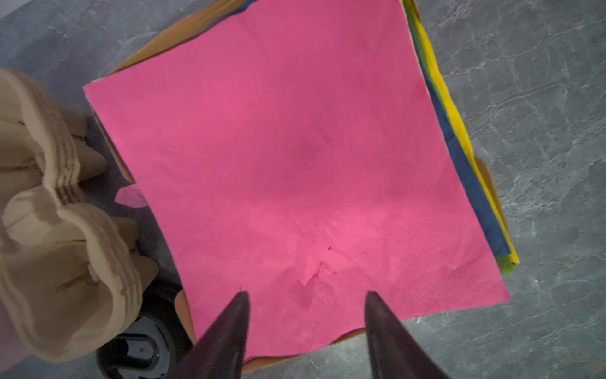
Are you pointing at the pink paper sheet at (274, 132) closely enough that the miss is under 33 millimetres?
No.
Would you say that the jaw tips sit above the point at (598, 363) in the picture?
Yes.
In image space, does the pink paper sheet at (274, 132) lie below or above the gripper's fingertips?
Above.
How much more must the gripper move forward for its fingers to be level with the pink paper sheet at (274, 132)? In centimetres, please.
7.3 centimetres.
